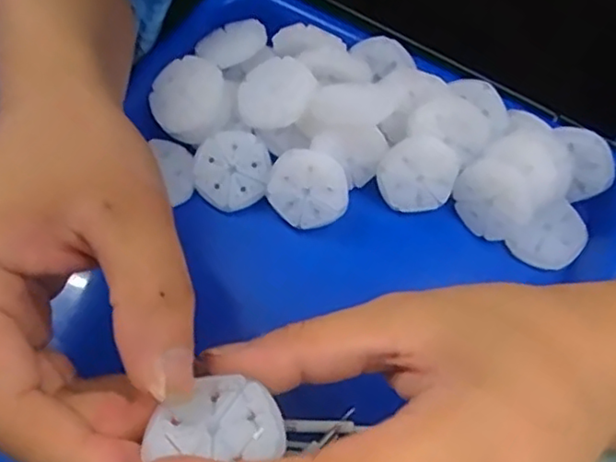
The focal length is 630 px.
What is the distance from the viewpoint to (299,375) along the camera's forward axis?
7.51 inches

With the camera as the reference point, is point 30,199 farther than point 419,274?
No

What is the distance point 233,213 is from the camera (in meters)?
0.306

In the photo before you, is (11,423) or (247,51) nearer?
(11,423)

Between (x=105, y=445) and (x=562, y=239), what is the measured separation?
22.4 cm

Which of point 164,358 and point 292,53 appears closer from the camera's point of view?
point 164,358

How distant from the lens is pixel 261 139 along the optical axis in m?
0.308

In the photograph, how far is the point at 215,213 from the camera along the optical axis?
0.305 metres

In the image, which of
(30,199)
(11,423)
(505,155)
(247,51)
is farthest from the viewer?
(247,51)

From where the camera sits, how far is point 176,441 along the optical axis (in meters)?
0.174

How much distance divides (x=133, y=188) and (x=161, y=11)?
0.514ft

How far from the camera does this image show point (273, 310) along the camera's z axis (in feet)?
1.003

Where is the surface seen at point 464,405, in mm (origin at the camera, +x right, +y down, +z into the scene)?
(38, 43, 154)

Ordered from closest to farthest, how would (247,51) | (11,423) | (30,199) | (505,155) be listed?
1. (11,423)
2. (30,199)
3. (505,155)
4. (247,51)

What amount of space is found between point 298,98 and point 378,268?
0.298 feet

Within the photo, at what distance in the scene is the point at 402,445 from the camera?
0.148 m

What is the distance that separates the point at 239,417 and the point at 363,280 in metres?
0.140

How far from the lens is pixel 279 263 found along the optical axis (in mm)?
307

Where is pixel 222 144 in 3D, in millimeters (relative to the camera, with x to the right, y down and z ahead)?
(-42, -42, 306)

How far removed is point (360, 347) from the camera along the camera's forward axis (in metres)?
0.189

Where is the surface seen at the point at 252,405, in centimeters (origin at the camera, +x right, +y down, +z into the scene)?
(-1.6, 5.0, 18.2)

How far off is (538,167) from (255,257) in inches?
5.40

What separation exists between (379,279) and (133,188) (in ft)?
0.499
